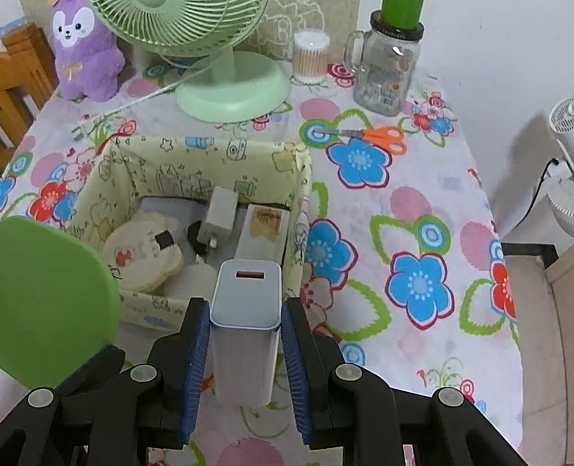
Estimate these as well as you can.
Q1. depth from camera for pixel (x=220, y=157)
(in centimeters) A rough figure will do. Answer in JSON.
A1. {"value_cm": 30}

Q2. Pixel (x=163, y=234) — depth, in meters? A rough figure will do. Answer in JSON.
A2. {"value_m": 0.29}

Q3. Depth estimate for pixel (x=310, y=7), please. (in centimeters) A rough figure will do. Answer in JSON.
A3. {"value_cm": 45}

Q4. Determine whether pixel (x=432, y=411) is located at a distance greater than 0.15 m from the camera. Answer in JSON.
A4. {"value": false}

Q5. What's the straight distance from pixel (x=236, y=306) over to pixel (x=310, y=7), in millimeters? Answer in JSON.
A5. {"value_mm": 505}

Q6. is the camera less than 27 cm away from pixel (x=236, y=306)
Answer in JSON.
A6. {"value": true}

